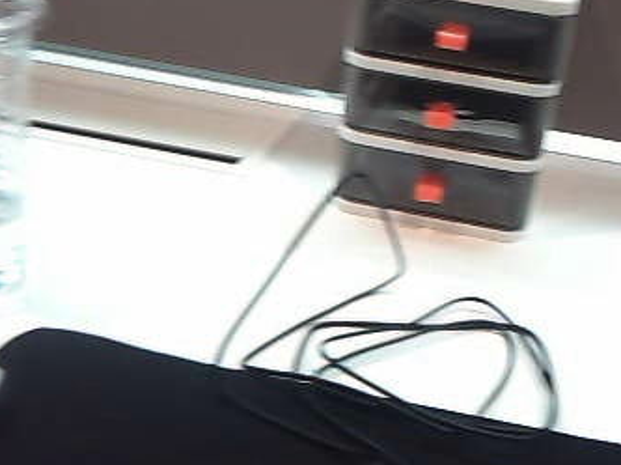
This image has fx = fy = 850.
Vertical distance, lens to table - 24.9 cm
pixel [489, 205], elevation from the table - 1.9 cm
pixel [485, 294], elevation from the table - 0.0 cm
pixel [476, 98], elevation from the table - 8.8 cm
